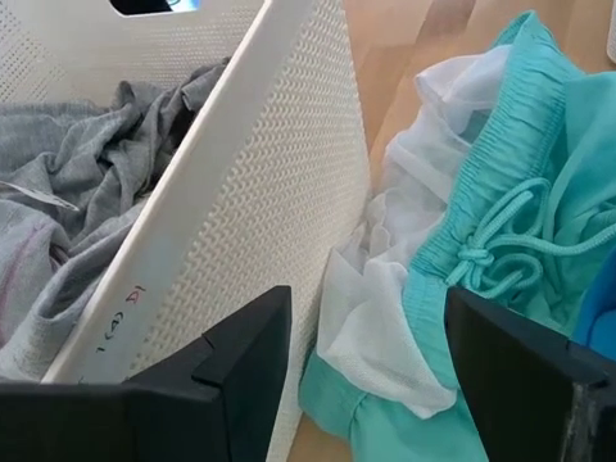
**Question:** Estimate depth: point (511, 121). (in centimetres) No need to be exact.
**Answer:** 23

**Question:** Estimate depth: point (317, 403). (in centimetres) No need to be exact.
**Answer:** 23

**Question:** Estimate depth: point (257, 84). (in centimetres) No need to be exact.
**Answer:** 15

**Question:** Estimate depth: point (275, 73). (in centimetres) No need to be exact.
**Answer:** 16

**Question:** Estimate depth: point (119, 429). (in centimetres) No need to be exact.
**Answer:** 4

